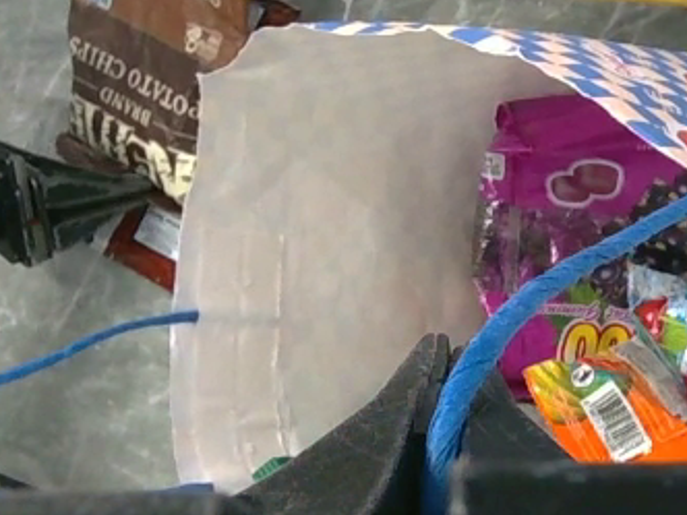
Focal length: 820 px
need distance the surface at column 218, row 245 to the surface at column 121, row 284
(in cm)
About 31 centimeters.

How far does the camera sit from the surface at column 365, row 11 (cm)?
About 60 centimeters.

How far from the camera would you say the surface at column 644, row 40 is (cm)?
About 49 centimeters.

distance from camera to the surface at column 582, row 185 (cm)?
About 39 centimeters.

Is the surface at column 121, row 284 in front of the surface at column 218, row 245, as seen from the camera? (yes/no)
No.

